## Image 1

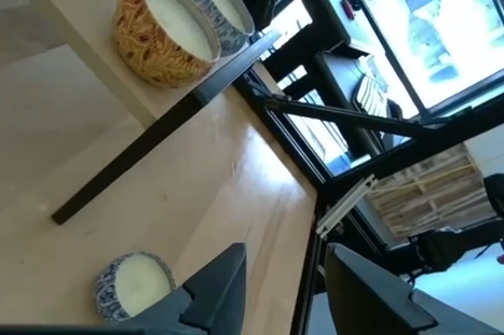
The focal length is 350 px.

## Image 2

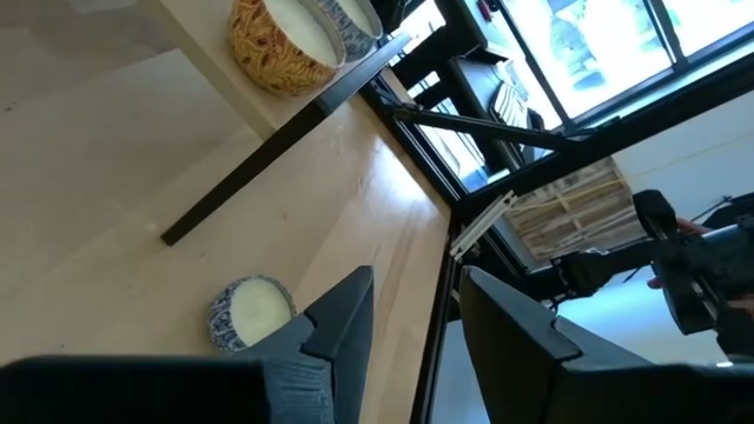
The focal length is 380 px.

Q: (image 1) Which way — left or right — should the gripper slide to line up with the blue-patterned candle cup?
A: left
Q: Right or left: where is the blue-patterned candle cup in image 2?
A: left
